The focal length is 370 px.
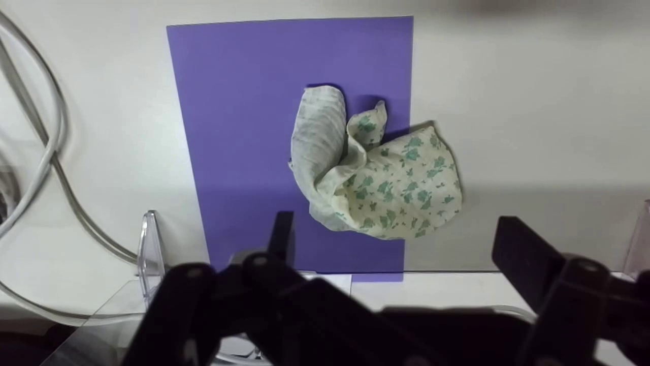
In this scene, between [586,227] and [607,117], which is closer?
[607,117]

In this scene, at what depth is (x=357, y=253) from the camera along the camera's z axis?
1.587 feet

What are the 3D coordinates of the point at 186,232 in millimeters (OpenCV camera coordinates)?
(-184, 62, 485)

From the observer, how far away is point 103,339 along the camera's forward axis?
54.6 cm

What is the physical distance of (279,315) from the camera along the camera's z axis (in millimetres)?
98

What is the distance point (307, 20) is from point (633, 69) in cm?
34.1

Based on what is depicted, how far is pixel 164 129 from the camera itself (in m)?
0.434

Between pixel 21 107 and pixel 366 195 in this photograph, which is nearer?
pixel 366 195

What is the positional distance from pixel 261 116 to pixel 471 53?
0.235 meters

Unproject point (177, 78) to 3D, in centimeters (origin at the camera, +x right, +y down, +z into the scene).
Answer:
(-16.5, -11.8, 41.1)

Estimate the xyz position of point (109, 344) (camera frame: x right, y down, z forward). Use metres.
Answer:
(-0.321, 0.236, 0.550)

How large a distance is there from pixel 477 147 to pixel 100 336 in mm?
579

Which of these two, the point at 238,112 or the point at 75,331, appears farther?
the point at 75,331

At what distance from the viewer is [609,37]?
376 millimetres

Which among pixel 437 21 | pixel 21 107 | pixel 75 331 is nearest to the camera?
pixel 437 21

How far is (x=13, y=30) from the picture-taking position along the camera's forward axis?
1.312ft

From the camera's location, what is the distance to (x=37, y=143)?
448 millimetres

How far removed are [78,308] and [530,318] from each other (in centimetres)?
64.1

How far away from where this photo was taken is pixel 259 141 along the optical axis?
0.433 metres

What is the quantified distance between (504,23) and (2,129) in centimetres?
57.7

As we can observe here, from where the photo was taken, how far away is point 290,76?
0.404m

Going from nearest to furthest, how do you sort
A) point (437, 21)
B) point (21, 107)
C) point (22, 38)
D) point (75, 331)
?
point (437, 21), point (22, 38), point (21, 107), point (75, 331)

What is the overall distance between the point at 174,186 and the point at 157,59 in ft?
0.489
